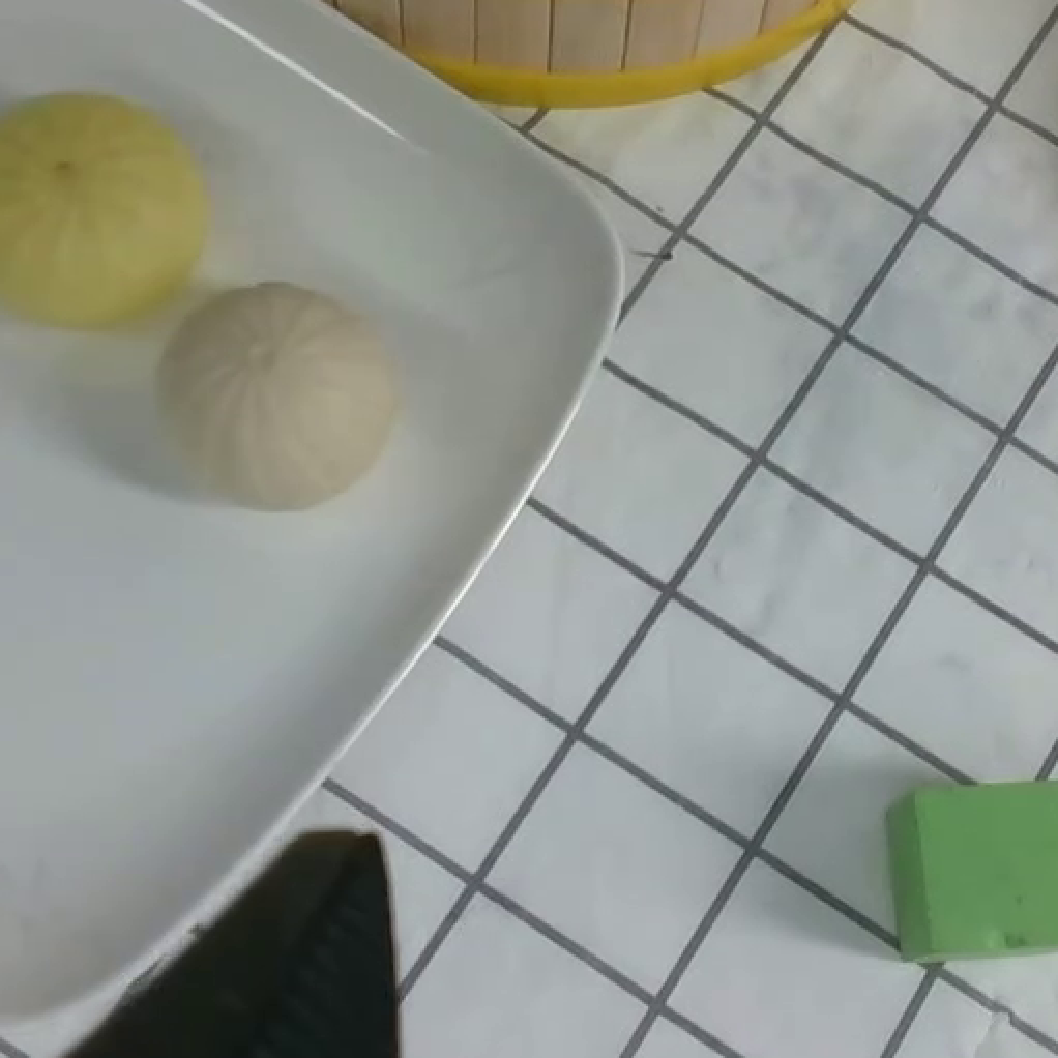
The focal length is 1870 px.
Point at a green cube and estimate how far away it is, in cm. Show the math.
Position in the image: (982, 839)
Edges: (980, 785), (997, 956)
Size in the image = sqrt((997 - 980)**2 + (956 - 785)**2) = 172 px
Actual size ~ 3.5 cm
Distance = focal length * actual size / size in the image = 1870 * 3.5 / 172 = 38.1 cm
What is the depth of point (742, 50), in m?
0.481
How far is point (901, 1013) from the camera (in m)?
0.414
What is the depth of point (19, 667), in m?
0.419
